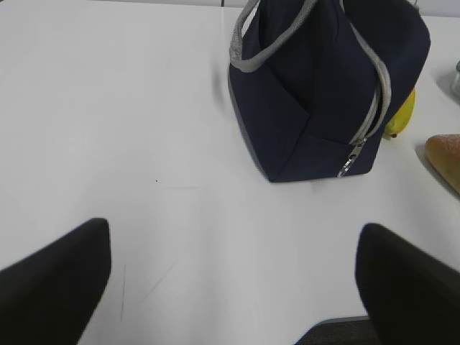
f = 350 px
**Compute the distance along the gripper's forward axis from the finger tips to the grey strap handle near <249, 65>.**
Projected onto the approach axis, the distance from the fingertips to the grey strap handle near <249, 65> comes to 32.2 centimeters.

**Compute the distance along the gripper's forward axis from the finger tips to the bag near <323, 71>.**
Projected onto the approach axis, the distance from the fingertips to the bag near <323, 71> comes to 23.1 centimeters.

**So if I just push forward from here, do I pass within 1.4 centimeters of the grey strap handle near <249, 65>? (Y/N)**
N

**left/right + up/down from the gripper axis to the bag near <323, 71>**
Pointing the fingers straight at the bag near <323, 71> calls for a shift of 8.2 centimeters right and 3.3 centimeters up.

